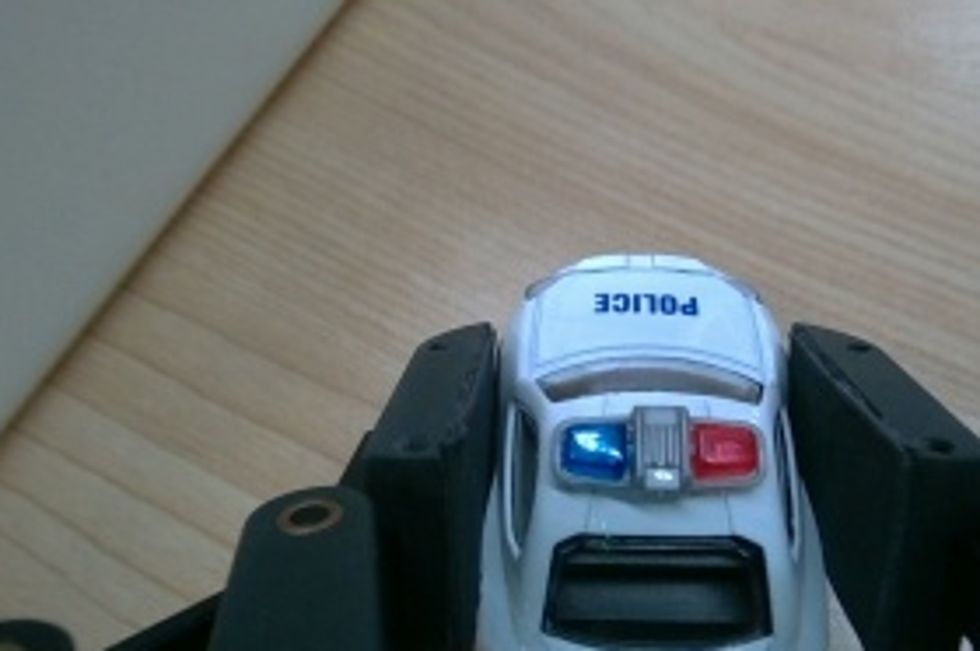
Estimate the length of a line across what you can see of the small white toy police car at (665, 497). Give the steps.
Real span ≈ 3.5 cm
Edge pixels: (491, 497), (803, 497)
Span in pixels = 803 - 491 = 312 px
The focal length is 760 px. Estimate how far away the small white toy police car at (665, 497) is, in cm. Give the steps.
Depth = focal length × real span / span in pixels = 760 × 3.5 / 312 = 8.5 cm
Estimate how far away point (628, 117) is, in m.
0.15
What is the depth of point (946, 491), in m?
0.07
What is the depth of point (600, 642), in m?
0.08
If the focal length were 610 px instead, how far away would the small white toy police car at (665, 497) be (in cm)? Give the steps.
Depth = focal length × real span / span in pixels = 610 × 3.5 / 312 = 6.8 cm
